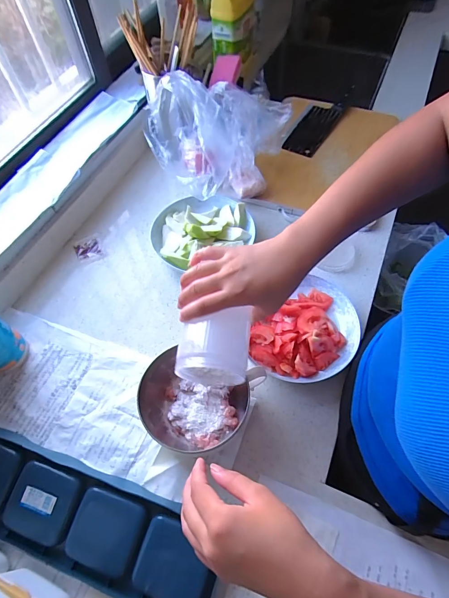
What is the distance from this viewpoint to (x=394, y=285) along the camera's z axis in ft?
2.230

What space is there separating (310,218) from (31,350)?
483mm

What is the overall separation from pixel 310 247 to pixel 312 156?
527 mm

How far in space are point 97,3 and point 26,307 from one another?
0.767 meters

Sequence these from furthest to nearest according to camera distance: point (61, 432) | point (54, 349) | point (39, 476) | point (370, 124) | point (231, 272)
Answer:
point (370, 124) > point (54, 349) > point (61, 432) > point (39, 476) > point (231, 272)

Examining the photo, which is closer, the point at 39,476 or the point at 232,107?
the point at 39,476

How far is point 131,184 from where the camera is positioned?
79.4cm

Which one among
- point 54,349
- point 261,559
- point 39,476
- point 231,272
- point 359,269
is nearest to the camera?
point 261,559

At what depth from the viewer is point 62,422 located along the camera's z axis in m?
0.470

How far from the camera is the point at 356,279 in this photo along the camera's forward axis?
1.983 ft

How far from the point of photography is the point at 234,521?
23.4 cm

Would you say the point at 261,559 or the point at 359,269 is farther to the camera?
the point at 359,269

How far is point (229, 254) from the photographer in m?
0.367

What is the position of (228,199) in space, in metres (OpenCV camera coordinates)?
(0.008, -0.198, 0.682)

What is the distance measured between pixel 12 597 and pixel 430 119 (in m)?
0.613

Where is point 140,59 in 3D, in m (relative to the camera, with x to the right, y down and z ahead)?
(-0.154, -0.435, 0.646)

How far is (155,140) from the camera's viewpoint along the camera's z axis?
65.9cm

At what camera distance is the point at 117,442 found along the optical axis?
0.452 meters

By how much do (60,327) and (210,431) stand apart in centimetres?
32.8

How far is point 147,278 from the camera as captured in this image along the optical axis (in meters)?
0.614

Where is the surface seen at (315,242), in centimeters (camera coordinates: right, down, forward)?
(9.3, -5.5, 33.7)

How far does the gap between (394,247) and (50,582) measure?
839 mm
